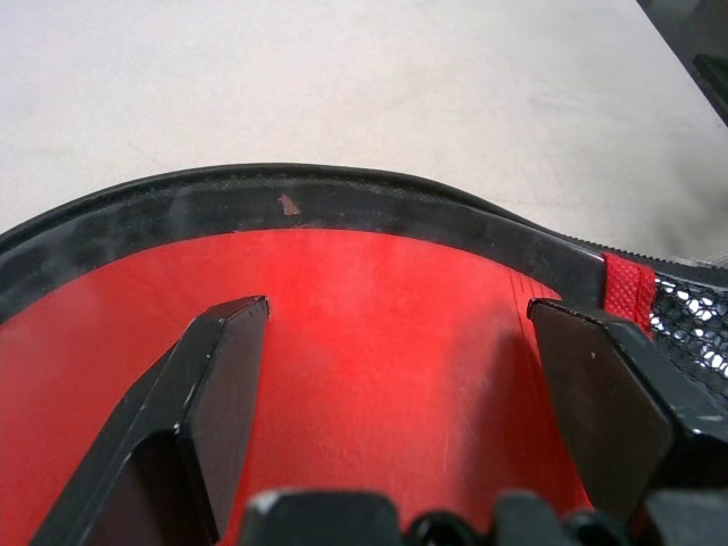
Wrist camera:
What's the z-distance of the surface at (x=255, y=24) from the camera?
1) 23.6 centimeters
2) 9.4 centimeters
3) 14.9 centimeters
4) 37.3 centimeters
1
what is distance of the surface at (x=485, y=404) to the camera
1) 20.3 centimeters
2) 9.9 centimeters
2
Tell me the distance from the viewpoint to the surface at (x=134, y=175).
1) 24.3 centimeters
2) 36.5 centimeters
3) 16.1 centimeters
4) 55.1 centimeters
3
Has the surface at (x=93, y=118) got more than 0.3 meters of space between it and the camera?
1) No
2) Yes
1
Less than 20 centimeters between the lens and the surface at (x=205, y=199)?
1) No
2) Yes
2
